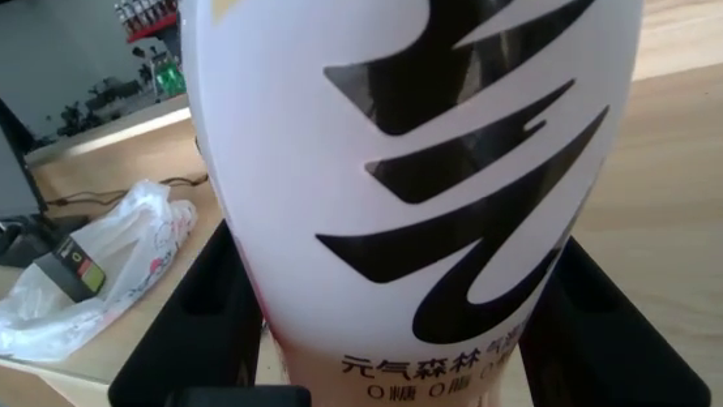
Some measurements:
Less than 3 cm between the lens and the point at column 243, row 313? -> Nope
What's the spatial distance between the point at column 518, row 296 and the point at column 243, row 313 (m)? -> 0.052 m
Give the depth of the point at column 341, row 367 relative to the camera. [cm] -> 7.9 cm
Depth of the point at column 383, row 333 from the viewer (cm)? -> 7.3 cm
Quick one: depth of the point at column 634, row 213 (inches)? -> 14.9 in
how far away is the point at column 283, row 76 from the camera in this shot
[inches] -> 2.1 in
